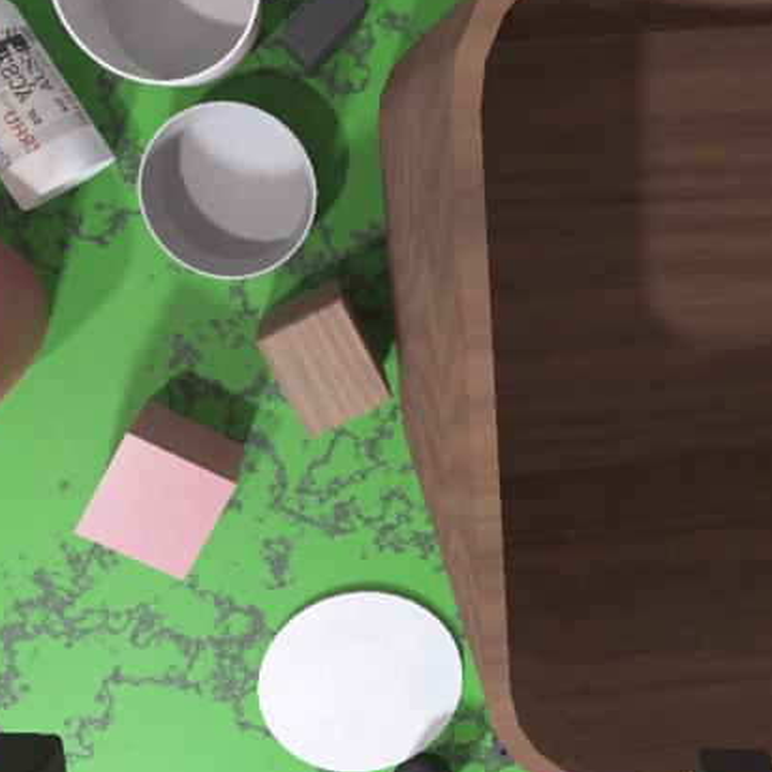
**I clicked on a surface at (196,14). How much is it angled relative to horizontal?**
approx. 0°

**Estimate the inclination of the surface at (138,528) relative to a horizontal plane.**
approx. 0°

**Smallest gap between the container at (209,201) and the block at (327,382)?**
approx. 0.020 m

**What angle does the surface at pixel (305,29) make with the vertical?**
approx. 90°

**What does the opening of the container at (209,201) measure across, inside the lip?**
approx. 0.068 m

